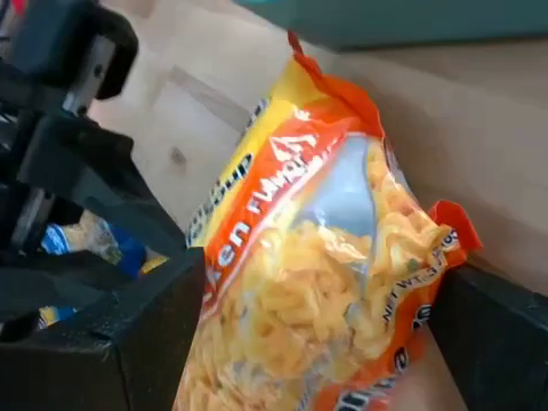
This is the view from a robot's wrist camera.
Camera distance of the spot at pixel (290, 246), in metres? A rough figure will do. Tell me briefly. Along the camera's viewing axis, the spot at pixel (290, 246) is 0.09 m out.
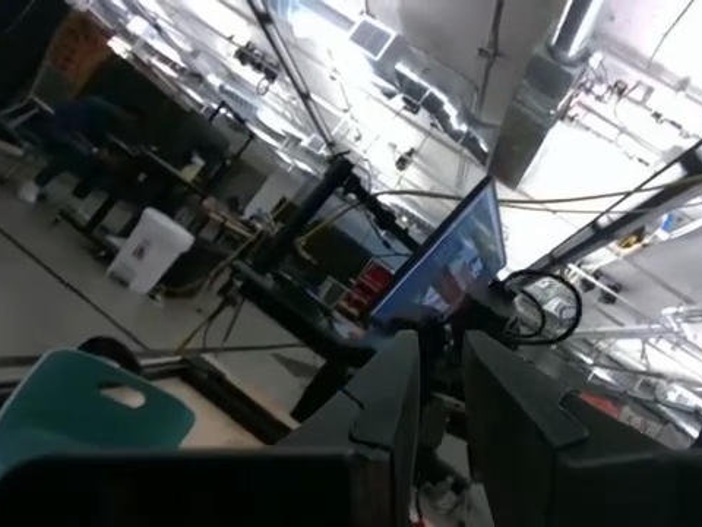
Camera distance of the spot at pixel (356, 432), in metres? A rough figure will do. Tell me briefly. Along the camera's viewing axis, the spot at pixel (356, 432) is 0.06 m out.
